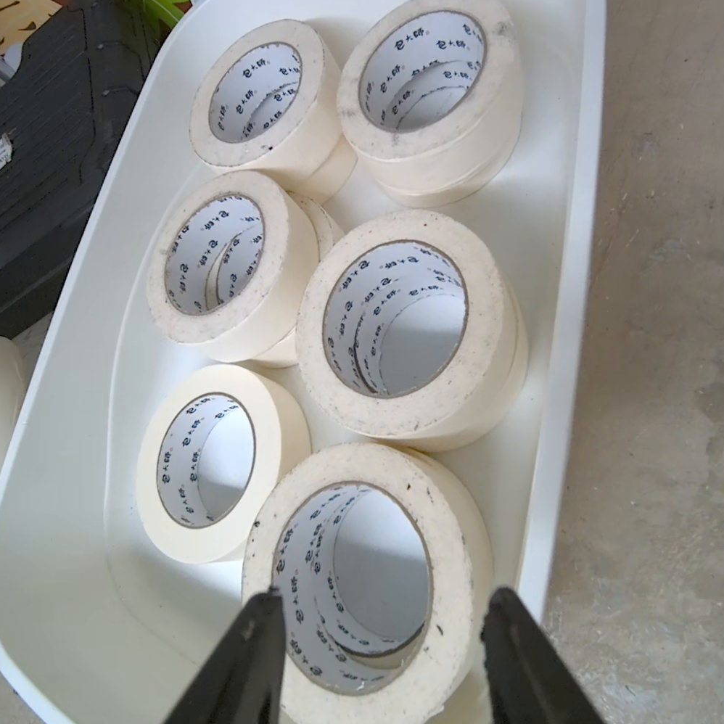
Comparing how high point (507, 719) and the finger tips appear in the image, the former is lower.
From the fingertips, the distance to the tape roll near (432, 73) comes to 35 cm.
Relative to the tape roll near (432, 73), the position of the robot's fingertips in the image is lower.
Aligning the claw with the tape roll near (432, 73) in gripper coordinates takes 4 cm to the right and 9 cm up.
